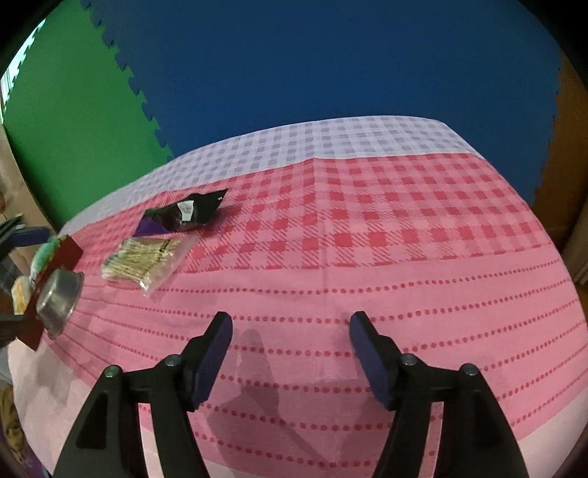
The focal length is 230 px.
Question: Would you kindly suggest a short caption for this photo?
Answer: Robot grippers over a cloth-covered table

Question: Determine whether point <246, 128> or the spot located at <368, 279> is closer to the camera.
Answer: The spot located at <368, 279>.

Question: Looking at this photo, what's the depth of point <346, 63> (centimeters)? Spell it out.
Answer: Twenty-seven centimetres.

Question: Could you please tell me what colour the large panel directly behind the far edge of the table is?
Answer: The large panel behind the table is dark blue.

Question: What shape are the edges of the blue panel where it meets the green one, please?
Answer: Jagged, like interlocking teeth

